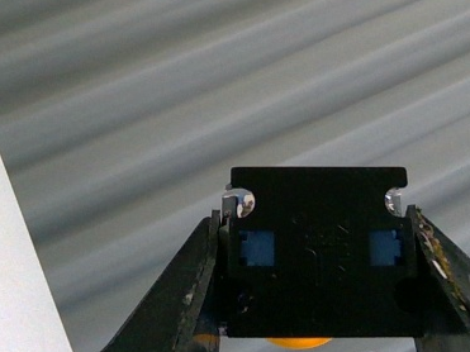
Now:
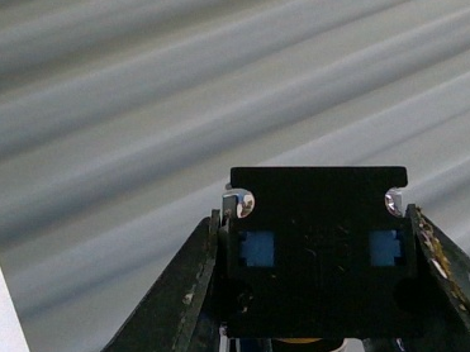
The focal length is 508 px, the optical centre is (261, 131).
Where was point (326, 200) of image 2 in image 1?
moved
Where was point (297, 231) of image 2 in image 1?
moved
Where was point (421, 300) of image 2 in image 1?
on the gripper
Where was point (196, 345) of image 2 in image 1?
on the gripper
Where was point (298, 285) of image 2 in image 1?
moved
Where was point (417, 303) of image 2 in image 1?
on the gripper
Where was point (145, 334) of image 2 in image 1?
on the gripper
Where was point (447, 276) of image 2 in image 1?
on the gripper
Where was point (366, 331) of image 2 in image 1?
on the gripper
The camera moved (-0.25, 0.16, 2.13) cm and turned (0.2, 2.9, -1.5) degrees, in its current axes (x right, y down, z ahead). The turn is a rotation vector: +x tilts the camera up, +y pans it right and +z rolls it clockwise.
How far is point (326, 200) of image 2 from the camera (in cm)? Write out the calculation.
In image 1: it moved, so can't triangulate
Depth by eye ≈ 8.6 cm
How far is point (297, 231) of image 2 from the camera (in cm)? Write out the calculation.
In image 1: it moved, so can't triangulate
Depth by eye ≈ 8.5 cm
